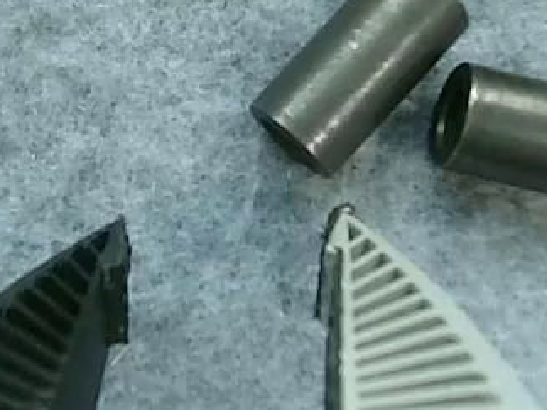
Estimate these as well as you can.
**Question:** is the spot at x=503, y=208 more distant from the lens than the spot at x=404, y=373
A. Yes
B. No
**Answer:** A. Yes

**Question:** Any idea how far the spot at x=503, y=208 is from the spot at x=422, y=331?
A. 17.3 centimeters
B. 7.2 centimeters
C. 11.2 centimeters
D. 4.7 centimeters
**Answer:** D. 4.7 centimeters

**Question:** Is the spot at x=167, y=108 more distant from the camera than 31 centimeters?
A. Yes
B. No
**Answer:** B. No

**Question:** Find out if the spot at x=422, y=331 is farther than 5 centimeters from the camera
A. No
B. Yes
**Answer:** B. Yes

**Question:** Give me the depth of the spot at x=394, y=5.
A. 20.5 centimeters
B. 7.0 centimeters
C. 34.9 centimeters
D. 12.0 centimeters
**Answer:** D. 12.0 centimeters

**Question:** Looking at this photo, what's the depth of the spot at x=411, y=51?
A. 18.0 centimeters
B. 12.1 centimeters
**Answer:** B. 12.1 centimeters

